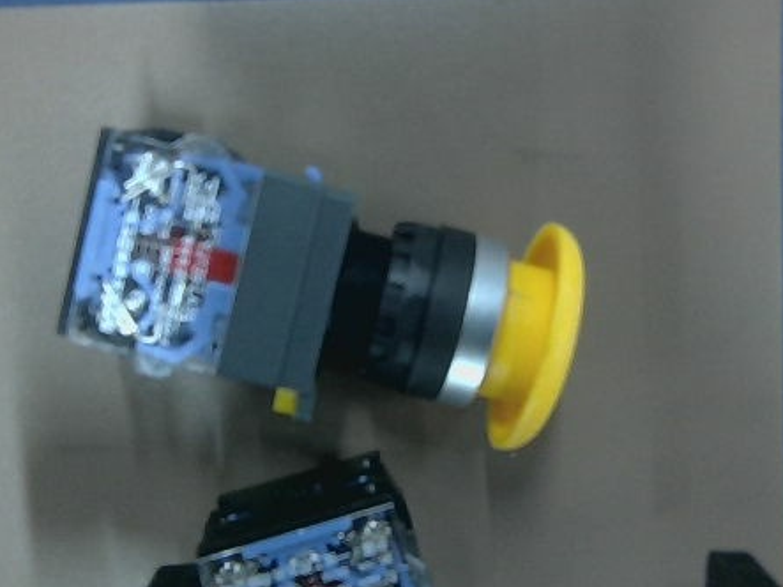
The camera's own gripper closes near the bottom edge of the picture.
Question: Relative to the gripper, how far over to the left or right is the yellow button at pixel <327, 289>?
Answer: Left 2.1 cm

